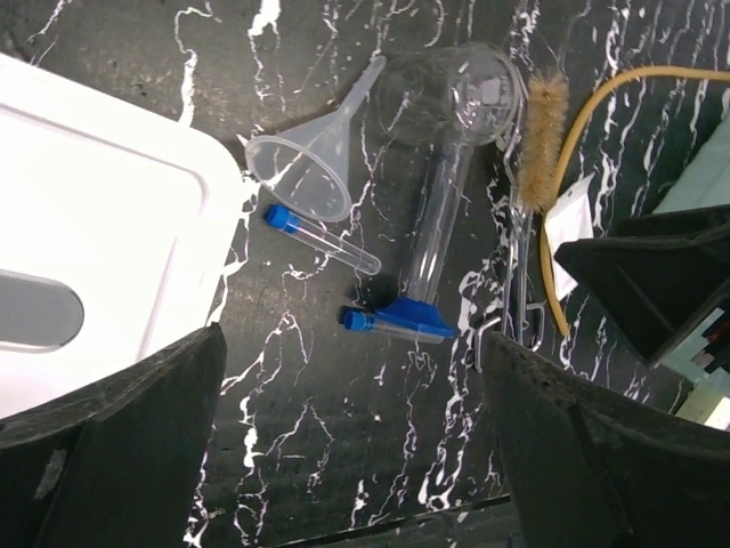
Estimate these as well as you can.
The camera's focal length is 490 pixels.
Operator: How far does pixel column 149, row 385 lie from the point of view of this shot? In m, please.
Robot: 0.098 m.
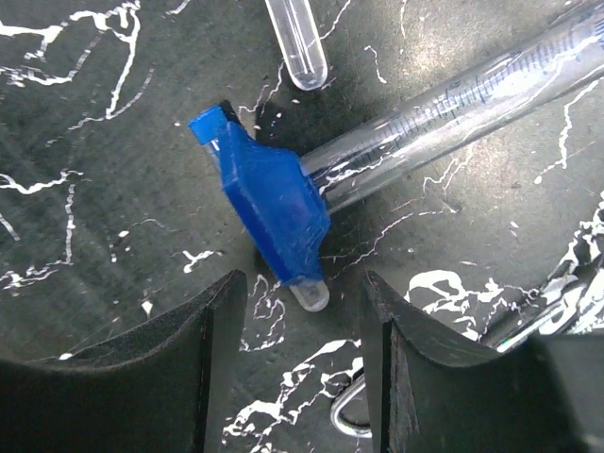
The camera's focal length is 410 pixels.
Operator: How far does pixel column 185, row 156 lie from the point of view of this shot? In m, please.
Robot: 0.155 m.
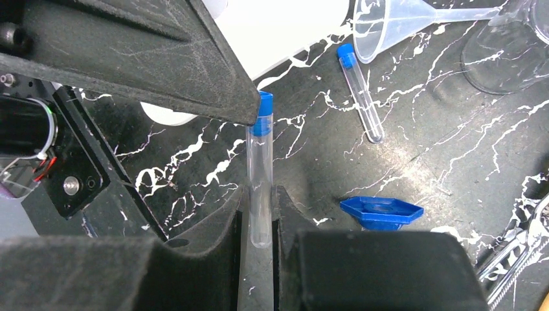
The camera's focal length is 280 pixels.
Operator: How far does pixel column 44, row 111 lie from the point of view of this shot? In m, please.
Robot: 0.293 m.
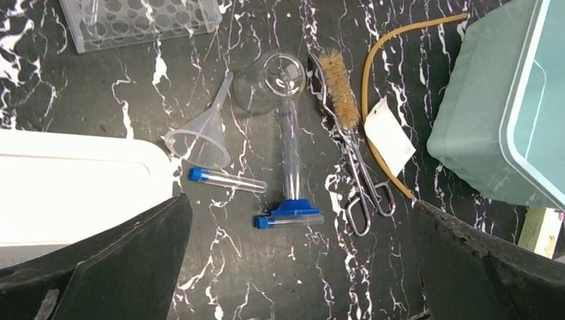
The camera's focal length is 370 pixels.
Operator: How far does pixel column 561, row 81 lie from the point of view of this shot? In m, please.
Robot: 0.587 m.
